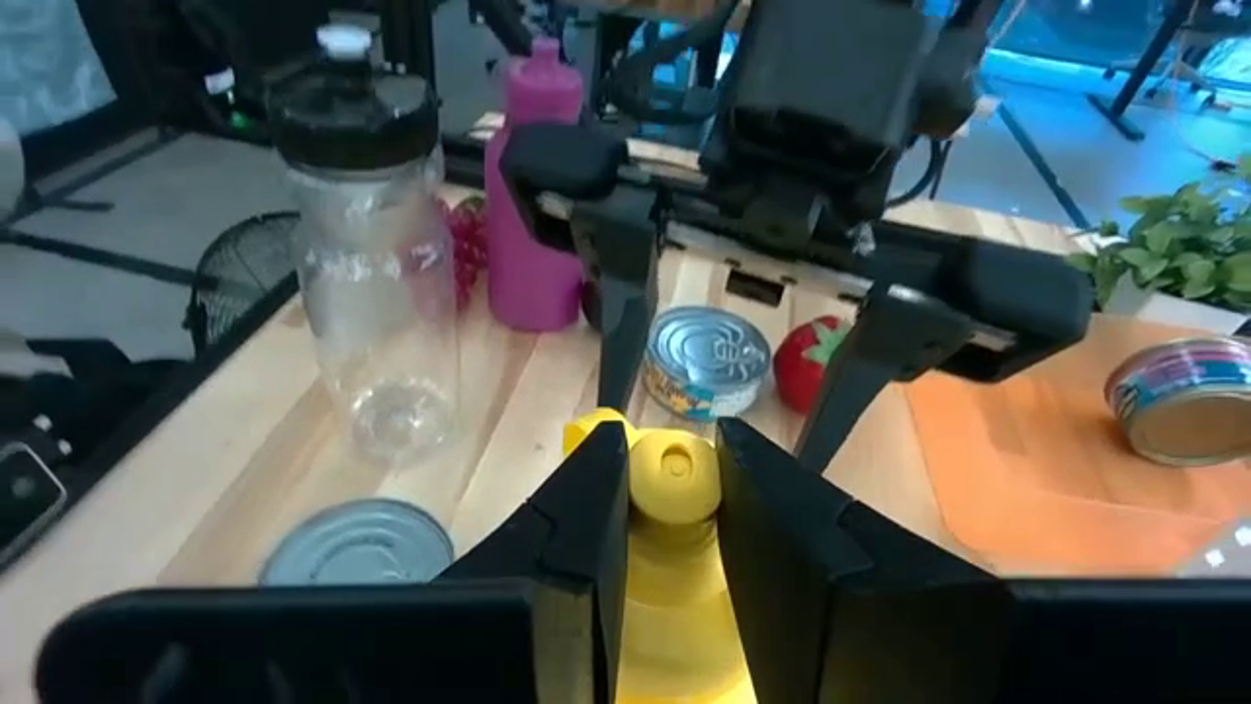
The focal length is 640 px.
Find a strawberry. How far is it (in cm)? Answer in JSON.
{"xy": [810, 343], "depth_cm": 41.0}
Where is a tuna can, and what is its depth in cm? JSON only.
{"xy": [706, 364], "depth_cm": 42.2}
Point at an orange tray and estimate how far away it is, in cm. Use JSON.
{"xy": [1058, 505], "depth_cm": 34.3}
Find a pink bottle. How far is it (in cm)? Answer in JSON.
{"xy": [532, 272], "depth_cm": 44.1}
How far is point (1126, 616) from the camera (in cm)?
3.4
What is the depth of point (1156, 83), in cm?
409.6
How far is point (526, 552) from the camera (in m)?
0.063
